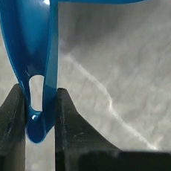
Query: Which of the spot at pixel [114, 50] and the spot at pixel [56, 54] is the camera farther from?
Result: The spot at pixel [114, 50].
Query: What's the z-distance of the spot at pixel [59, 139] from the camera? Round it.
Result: 9 cm.
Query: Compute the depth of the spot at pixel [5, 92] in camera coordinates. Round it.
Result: 21 cm.
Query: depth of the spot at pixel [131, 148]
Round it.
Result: 24 cm.
